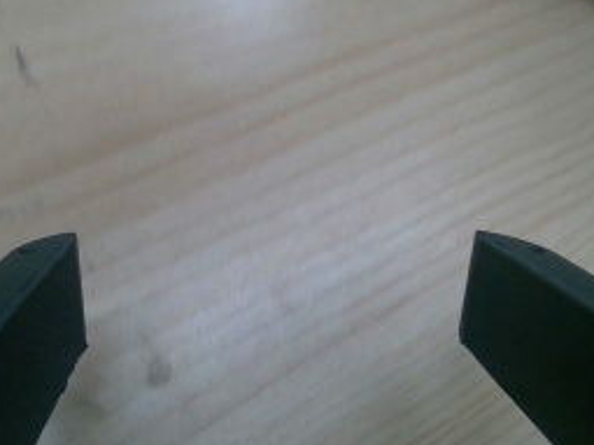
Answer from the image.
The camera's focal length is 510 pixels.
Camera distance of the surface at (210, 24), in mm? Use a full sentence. Measured from the camera, the surface at (210, 24) is 166 mm away.
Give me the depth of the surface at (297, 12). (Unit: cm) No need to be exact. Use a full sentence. Looking through the camera, the surface at (297, 12) is about 18 cm away.
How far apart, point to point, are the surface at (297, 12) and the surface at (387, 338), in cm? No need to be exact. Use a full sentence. The estimated distance from the surface at (387, 338) to the surface at (297, 12) is 11 cm.
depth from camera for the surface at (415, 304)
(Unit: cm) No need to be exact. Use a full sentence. The z-distance from the camera to the surface at (415, 304) is 13 cm.
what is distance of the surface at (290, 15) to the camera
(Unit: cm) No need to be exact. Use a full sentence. The distance between the lens and the surface at (290, 15) is 18 cm.
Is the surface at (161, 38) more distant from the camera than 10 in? nope
